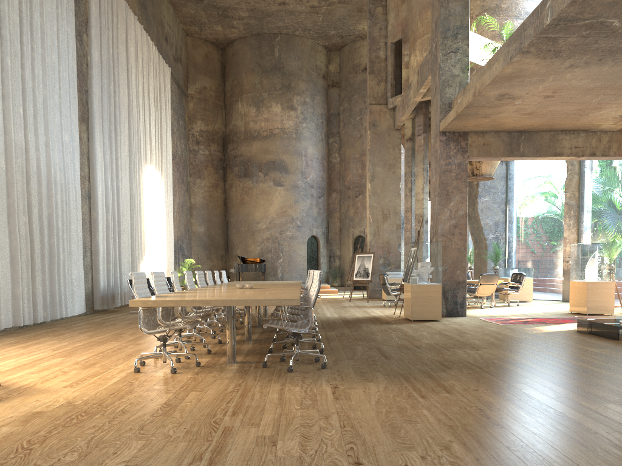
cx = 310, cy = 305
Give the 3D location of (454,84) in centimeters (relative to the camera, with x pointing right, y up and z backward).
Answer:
(295, 454, -1098)

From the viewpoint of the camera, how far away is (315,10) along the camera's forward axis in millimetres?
21774

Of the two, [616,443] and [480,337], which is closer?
[616,443]

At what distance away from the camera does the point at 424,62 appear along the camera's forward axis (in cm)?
1343

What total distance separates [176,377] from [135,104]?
13255 millimetres

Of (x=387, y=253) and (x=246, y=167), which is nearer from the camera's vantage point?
(x=387, y=253)

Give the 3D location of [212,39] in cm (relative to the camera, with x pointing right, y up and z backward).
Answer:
(-449, 1217, -2445)

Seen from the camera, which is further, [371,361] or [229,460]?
[371,361]

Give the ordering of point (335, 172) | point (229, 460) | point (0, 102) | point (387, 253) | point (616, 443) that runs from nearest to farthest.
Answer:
point (229, 460)
point (616, 443)
point (0, 102)
point (387, 253)
point (335, 172)

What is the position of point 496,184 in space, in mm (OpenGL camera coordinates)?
(6095, 3977, -17534)

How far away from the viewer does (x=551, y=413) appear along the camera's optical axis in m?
3.79

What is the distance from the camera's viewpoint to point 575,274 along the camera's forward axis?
189 ft

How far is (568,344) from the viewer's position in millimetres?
7170

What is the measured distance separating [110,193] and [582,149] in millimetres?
11072

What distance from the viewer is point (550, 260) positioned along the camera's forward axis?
32577mm

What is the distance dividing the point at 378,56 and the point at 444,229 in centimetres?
941

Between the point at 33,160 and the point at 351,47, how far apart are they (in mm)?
19044

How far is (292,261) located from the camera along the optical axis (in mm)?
24636

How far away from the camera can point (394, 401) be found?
4.15m

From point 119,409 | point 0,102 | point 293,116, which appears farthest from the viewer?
point 293,116

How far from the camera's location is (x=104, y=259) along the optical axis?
13.3 metres

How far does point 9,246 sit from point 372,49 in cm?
1353

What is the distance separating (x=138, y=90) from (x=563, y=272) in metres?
13.9
